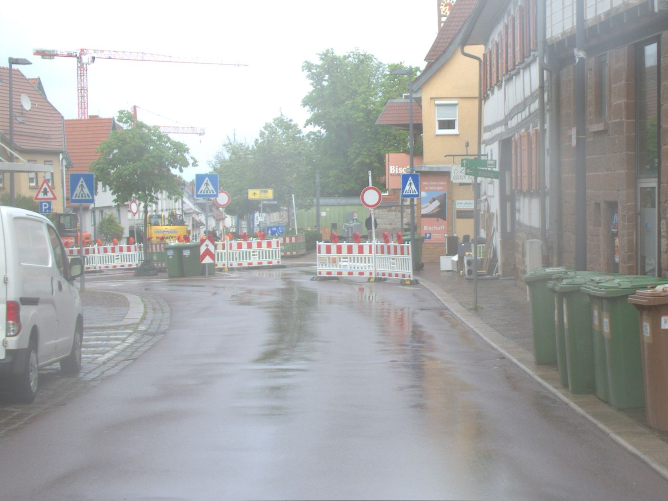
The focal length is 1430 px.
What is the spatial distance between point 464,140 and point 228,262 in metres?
9.51

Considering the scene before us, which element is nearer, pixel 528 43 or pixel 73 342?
pixel 73 342

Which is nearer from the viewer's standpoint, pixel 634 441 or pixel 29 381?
pixel 634 441

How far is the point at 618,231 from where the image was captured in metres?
23.6

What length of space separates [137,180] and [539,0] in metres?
21.7

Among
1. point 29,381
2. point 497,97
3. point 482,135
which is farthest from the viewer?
point 482,135

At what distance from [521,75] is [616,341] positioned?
21968 mm

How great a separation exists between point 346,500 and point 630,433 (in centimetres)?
338

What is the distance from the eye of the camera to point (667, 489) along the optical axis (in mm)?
8592

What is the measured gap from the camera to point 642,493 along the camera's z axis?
8539mm

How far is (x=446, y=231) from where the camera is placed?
169ft

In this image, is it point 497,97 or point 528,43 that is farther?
point 497,97

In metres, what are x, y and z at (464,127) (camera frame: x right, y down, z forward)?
(4.69, -4.39, 51.15)

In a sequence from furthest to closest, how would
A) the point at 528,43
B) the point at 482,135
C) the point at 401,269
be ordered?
the point at 482,135
the point at 401,269
the point at 528,43

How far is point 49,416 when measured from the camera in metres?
12.8

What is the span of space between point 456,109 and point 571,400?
127 ft

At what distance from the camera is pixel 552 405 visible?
12.8m

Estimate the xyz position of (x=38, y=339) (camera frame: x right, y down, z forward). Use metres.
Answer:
(-2.69, 0.80, 13.06)

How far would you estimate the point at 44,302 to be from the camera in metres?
13.5

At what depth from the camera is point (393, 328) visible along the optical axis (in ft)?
129

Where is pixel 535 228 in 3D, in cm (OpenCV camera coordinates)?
(446, -47, 3158)

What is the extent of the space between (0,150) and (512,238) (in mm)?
15295

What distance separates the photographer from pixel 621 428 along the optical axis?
11.5 metres
